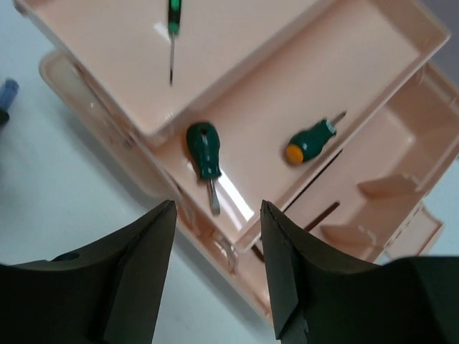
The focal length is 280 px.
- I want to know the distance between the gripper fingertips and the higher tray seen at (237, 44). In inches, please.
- roughly 6.9 inches
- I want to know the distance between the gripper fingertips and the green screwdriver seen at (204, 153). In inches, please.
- roughly 5.4 inches
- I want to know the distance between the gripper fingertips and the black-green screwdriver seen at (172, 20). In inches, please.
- roughly 7.4 inches
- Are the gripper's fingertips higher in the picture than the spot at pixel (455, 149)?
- no
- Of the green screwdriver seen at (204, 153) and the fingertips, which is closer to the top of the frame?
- the green screwdriver seen at (204, 153)
